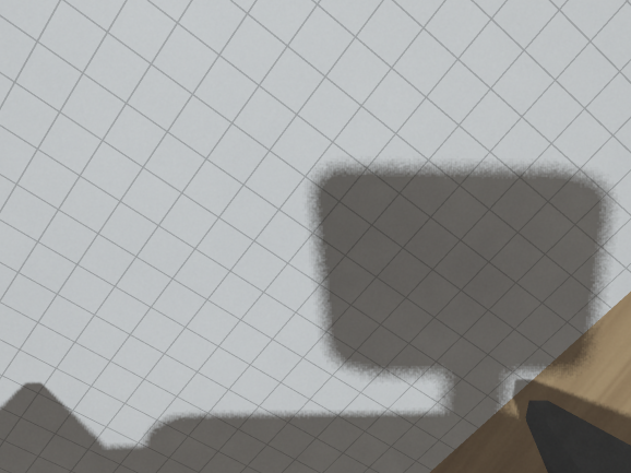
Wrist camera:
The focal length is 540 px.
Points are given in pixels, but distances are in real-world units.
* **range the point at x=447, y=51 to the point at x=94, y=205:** 2.8in
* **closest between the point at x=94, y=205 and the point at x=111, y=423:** The point at x=94, y=205
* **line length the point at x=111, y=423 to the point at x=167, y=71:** 3.2in
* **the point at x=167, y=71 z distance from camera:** 3.8in
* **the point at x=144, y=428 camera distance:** 5.0in
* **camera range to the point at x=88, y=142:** 3.9in
